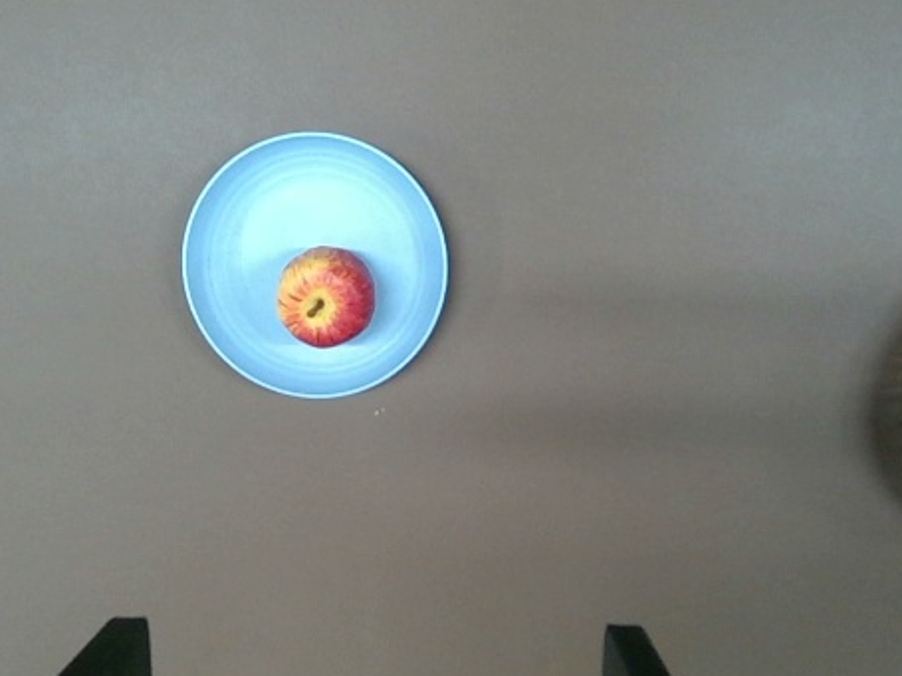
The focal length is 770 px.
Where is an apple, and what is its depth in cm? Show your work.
Location: (328, 294)
Opposite edges: (325, 246), (325, 347)
Size in pixels = 347 - 246 = 101 px
True size ~ 7.2 cm
Depth = focal length * true size / size in pixels = 770 * 7.2 / 101 = 54.9 cm
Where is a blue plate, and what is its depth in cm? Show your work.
Location: (254, 254)
Opposite edges: (181, 266), (449, 266)
Size in pixels = 449 - 181 = 268 px
True size ~ 20.2 cm
Depth = focal length * true size / size in pixels = 770 * 20.2 / 268 = 58.0 cm
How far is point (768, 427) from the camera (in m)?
0.63
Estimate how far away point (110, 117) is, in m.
0.58
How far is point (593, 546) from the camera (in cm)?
65.3
